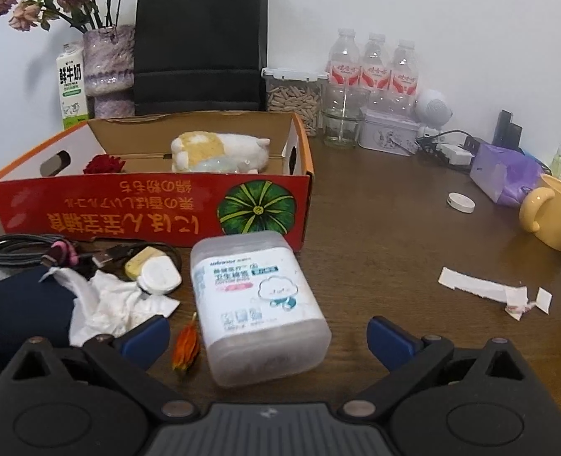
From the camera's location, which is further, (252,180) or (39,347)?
(252,180)

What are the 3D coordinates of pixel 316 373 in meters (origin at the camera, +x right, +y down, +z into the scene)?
(0.022, 0.085, 0.166)

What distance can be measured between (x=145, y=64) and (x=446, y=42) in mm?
637

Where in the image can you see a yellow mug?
[556, 211]

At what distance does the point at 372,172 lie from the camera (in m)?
0.441

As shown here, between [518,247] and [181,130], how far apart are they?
0.488 meters

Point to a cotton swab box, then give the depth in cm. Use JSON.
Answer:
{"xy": [257, 302], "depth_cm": 14.9}

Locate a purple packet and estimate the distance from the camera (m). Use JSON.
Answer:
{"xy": [506, 174], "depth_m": 0.375}

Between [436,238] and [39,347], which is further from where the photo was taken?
[436,238]

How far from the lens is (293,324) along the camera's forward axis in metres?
0.143

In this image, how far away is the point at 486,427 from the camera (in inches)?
1.59

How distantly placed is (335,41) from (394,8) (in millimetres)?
158

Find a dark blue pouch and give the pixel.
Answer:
[0,319]

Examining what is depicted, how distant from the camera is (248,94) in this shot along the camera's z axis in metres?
0.526

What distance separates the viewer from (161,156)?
0.440 meters

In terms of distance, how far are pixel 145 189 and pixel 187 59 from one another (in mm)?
406

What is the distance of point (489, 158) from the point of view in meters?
0.411

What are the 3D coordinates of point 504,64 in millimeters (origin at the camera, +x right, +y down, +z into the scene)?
(539, -402, 513)

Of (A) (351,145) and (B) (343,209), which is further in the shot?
(A) (351,145)

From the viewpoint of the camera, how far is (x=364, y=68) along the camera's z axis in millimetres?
542

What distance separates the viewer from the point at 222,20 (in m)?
0.456

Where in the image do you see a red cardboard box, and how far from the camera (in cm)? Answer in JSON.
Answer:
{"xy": [154, 211], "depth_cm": 23.4}

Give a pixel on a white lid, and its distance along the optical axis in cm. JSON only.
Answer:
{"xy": [461, 202], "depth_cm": 36.7}
